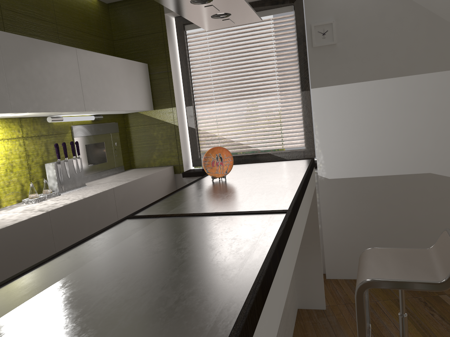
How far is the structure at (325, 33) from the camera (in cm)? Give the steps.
Edge pixels: (312, 35), (335, 32)
Real size: about 18.8 cm
Size in pixels = sqrt((335 - 312)^2 + (35 - 32)^2) = 23 px
Focal length: about 390 px
Distance = focal length * real size / size in pixels = 390 * 18.8 / 23 = 318.8 cm
